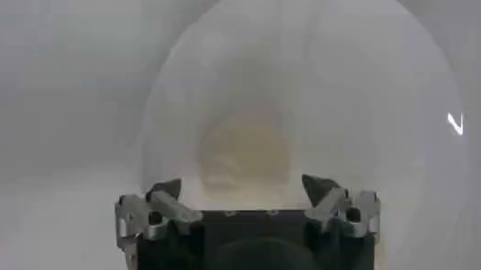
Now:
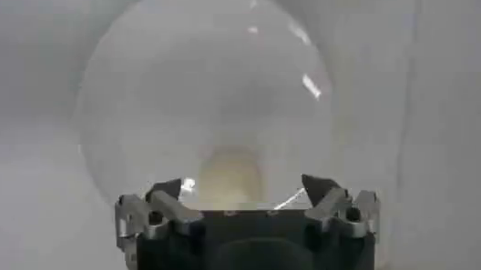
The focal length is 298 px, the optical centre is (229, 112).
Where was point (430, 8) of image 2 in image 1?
out of view
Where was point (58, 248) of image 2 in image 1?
out of view
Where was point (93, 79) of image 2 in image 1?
[166, 98]
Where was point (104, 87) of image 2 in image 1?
[180, 108]
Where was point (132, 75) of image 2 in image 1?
[217, 89]
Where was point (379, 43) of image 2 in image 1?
out of view
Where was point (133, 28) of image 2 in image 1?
[215, 23]
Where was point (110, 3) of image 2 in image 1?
out of view
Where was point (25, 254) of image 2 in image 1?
out of view
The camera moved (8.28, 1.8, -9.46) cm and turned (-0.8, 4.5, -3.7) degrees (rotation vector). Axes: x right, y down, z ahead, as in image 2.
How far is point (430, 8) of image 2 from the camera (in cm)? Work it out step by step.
Match in image 1: out of view, so can't triangulate
Estimated depth ~ 44.0 cm
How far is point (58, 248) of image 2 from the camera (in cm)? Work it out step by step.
Match in image 1: out of view, so can't triangulate
Estimated depth ~ 33.4 cm
